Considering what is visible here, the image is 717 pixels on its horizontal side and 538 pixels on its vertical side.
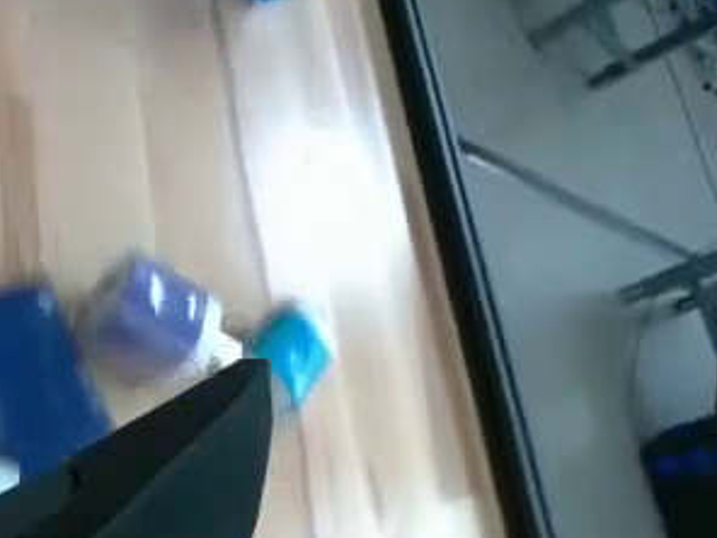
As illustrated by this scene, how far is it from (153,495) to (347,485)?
25.9cm

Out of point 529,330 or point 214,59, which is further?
point 529,330

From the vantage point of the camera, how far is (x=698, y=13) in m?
3.35

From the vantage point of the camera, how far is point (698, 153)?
4.46 meters

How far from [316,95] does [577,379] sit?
2194 mm

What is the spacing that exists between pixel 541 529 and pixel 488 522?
0.03 metres

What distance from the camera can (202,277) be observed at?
0.31 meters

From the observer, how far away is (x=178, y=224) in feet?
1.01

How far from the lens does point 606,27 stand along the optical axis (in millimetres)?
3457

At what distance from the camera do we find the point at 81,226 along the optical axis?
276mm

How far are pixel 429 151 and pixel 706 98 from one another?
4.79 m

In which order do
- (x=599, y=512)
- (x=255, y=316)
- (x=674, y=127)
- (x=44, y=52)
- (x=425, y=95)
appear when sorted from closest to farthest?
(x=44, y=52) → (x=255, y=316) → (x=425, y=95) → (x=599, y=512) → (x=674, y=127)

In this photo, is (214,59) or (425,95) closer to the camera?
(214,59)

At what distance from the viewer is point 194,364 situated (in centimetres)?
25.6

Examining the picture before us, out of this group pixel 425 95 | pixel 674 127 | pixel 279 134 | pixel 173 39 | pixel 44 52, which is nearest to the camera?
pixel 44 52

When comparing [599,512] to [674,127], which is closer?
[599,512]

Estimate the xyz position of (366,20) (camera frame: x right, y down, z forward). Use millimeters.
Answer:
(6, -152, 481)

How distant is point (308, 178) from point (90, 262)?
0.13 m

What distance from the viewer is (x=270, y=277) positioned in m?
0.33

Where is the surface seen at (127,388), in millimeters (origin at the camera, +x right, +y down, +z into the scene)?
(-74, 39, 266)

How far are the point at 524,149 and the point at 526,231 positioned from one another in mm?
364

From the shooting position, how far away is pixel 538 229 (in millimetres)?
2649

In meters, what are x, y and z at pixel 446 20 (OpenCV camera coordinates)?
(0.308, -0.853, 2.680)
